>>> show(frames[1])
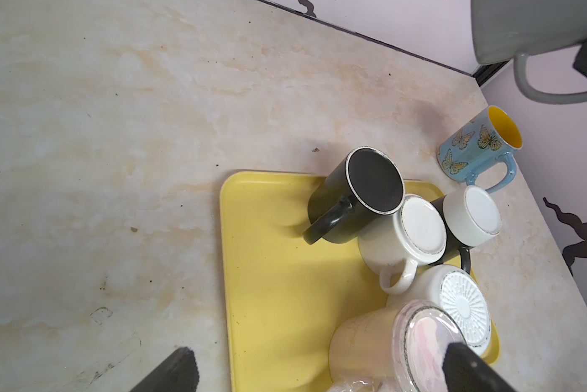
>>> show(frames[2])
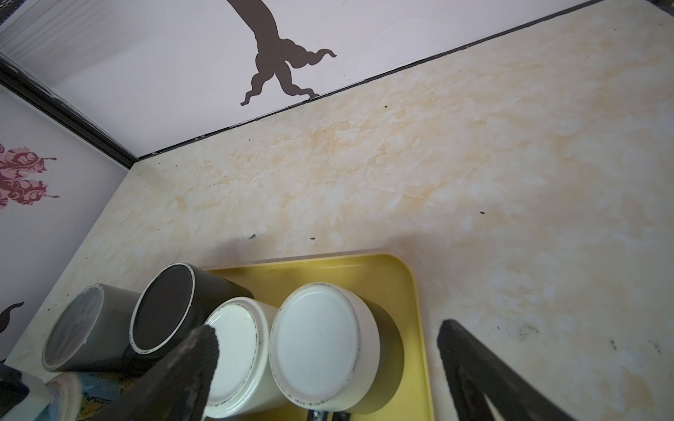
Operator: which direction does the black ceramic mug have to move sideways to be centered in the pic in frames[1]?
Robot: Left
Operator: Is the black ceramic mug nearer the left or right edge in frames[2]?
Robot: Left
